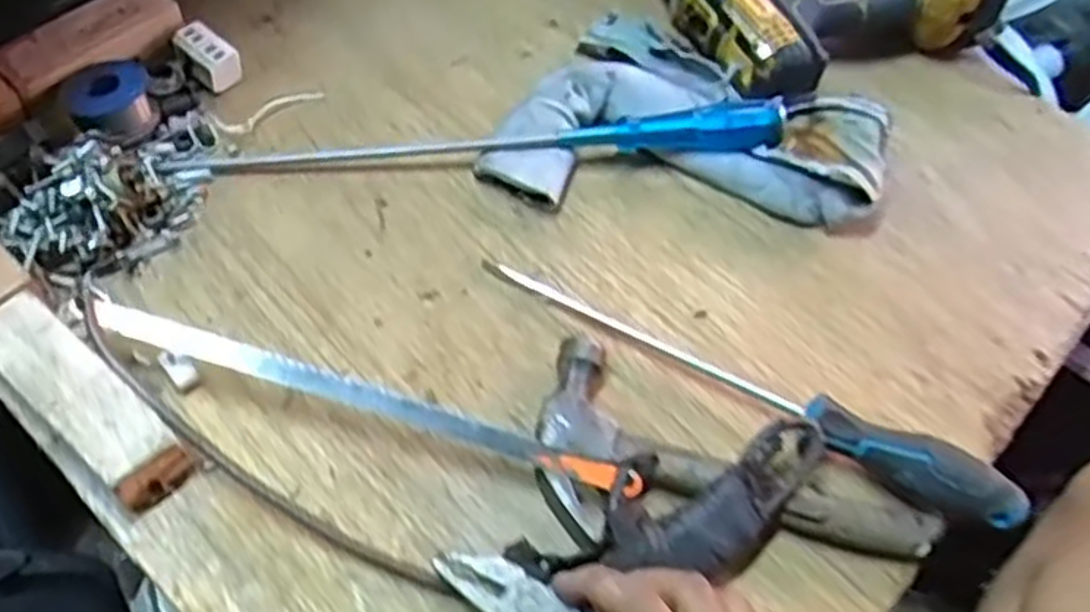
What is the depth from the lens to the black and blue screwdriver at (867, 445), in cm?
50.3
